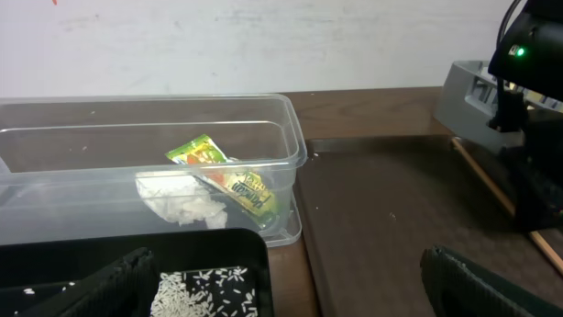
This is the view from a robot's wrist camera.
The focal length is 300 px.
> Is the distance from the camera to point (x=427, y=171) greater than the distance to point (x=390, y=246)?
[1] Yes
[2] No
1
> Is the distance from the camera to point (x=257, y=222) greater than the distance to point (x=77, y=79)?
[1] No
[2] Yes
1
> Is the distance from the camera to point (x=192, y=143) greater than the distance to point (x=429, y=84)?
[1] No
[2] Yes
1
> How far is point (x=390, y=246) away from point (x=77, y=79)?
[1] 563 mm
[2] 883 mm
1
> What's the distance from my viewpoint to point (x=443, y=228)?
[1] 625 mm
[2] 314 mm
2
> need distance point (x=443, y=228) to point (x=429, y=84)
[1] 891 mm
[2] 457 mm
2
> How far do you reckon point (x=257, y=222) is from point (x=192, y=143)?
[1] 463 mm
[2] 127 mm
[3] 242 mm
2
